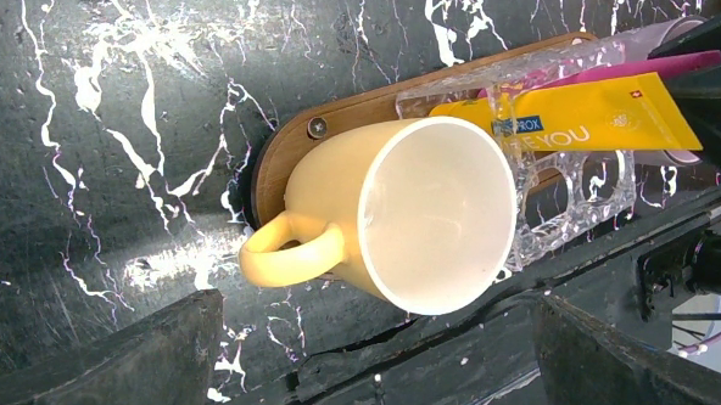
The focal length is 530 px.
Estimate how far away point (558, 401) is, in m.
0.129
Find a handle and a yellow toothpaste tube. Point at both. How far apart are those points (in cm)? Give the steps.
Handle: pixel (273, 266), depth ~ 19.0 cm
Yellow toothpaste tube: pixel (607, 114), depth ~ 21.8 cm
Offset in the image plane ~ 14.7 cm
Depth offset = 21.8 - 19.0 = 2.8 cm
Distance = sqrt(offset in the image plane**2 + depth offset**2) = sqrt(14.7**2 + 2.8**2) = 15.0 cm
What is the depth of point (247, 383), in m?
0.317
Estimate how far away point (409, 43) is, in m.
0.341
